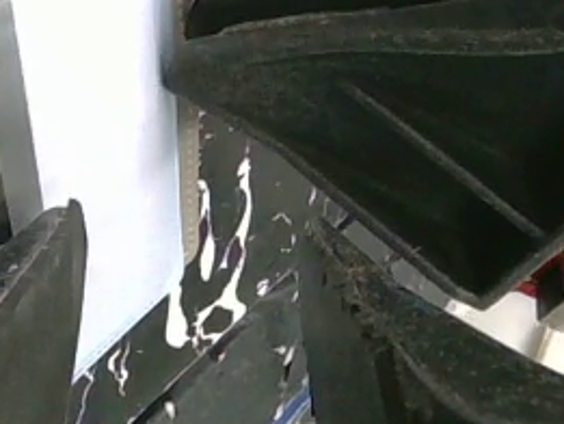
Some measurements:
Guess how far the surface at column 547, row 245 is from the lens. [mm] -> 161 millimeters
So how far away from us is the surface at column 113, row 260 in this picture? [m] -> 0.182 meters
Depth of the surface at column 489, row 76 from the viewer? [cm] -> 15.3 centimeters
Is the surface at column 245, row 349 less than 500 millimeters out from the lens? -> yes
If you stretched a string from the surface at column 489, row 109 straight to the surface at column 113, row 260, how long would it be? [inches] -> 3.3 inches
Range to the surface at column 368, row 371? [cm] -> 9.2 centimeters
